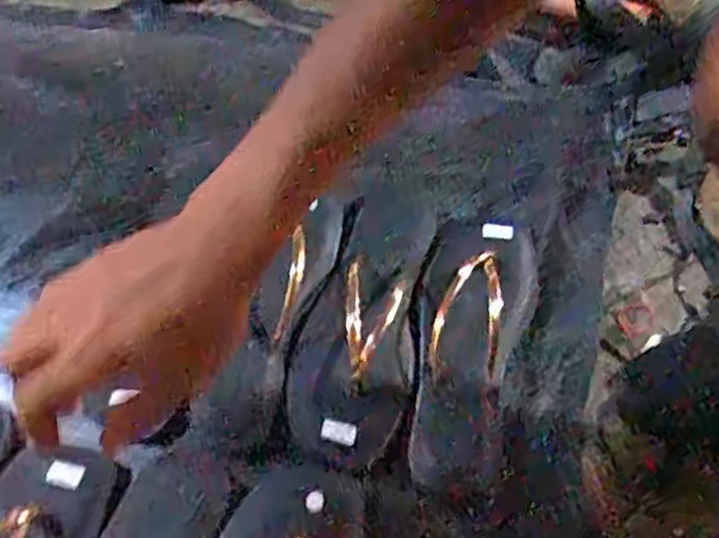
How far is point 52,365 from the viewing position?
59.7 centimetres

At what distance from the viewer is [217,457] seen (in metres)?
0.552

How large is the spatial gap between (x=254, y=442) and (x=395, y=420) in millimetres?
105

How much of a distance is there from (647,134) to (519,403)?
273 millimetres

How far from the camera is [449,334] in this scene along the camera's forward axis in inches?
23.43

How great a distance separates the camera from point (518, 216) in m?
0.661

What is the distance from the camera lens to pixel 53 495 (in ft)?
1.714

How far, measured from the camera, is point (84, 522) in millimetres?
515

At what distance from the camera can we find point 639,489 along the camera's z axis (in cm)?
57.6

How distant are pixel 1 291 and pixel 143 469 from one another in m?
0.211

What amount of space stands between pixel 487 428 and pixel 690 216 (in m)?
0.266

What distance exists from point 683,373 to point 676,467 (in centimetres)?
7.6

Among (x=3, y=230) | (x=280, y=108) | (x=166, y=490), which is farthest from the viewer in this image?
(x=3, y=230)

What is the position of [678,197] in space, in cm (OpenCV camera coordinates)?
(28.0, -6.3, 67.8)

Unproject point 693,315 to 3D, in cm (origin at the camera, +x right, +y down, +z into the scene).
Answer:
(27.4, 3.8, 63.3)

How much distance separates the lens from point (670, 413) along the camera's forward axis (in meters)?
0.601

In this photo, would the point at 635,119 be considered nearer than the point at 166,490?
No

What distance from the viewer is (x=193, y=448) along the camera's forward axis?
55.4 cm

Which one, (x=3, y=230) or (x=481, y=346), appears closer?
(x=481, y=346)

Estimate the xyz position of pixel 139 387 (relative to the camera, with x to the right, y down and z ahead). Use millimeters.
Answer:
(-167, 90, 585)

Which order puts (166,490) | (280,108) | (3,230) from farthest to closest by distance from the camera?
1. (3,230)
2. (280,108)
3. (166,490)

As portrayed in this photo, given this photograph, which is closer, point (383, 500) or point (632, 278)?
point (383, 500)
